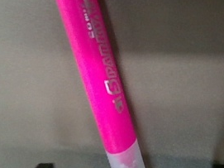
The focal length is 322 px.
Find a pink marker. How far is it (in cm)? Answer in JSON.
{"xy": [93, 60], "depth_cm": 12.9}
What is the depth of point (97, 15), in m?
0.127
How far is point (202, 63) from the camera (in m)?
0.135
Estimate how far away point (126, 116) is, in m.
0.142
